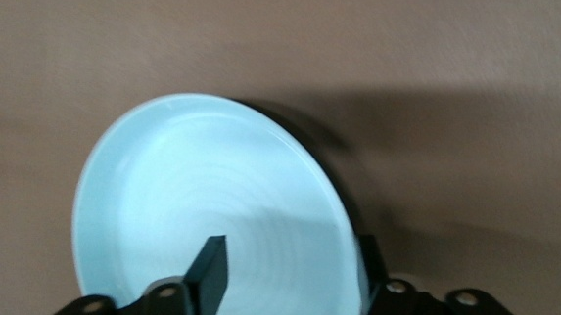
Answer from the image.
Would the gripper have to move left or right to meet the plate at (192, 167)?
left
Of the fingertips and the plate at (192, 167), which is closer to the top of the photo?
the plate at (192, 167)
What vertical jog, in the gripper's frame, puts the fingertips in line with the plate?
up 2.1 centimetres
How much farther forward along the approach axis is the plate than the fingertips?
6.5 centimetres
